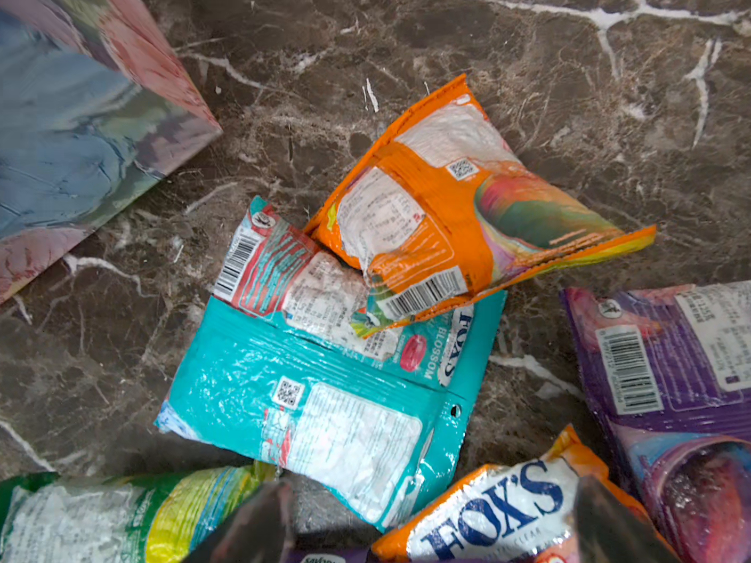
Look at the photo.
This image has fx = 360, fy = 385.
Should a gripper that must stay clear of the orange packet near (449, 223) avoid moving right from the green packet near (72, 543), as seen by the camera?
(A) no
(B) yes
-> B
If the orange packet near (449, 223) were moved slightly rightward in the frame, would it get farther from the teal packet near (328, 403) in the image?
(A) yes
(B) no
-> A
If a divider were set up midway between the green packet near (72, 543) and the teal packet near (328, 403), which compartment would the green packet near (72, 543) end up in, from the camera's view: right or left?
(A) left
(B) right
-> A
